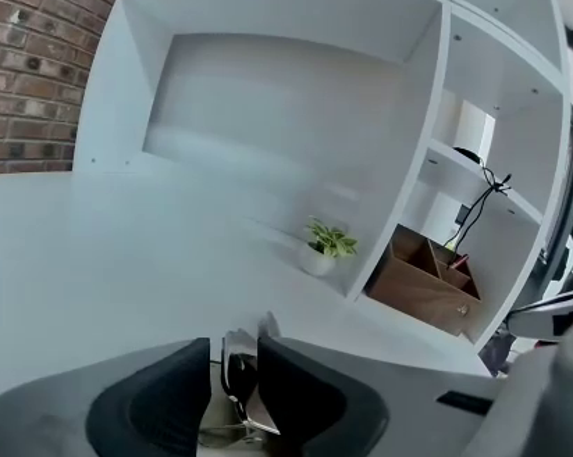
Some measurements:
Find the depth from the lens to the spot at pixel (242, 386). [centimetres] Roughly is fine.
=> 9cm
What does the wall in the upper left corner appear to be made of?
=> Brick
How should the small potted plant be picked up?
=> Gently by the pot, keeping it upright
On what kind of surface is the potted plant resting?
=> The potted plant is resting on a smooth white surface beside a white shelving unit.
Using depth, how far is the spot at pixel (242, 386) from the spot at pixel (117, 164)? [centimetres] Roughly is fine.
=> 69cm
